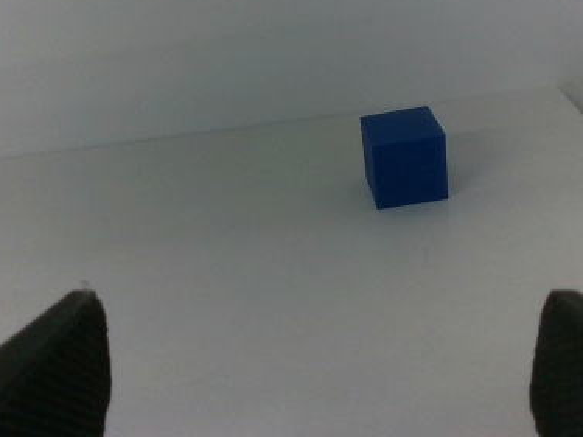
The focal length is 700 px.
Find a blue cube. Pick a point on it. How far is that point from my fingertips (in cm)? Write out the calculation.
Where the fingertips would meet: pixel (324, 343), depth ≈ 11.9 cm
Blue cube: pixel (403, 156), depth ≈ 46.9 cm
Ahead = object depth - fingertip depth = 46.9 - 11.9 = 35.0 cm
Right of the fingertips ≈ 7.2 cm
Down from the fingertips ≈ -3.1 cm
Distance = √(ahead² + right² + down²) = √(35.0² + 7.2² + (-3.1)²) = 35.9 cm
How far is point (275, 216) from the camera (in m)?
0.509
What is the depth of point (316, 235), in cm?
48.0
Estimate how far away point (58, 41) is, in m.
0.627
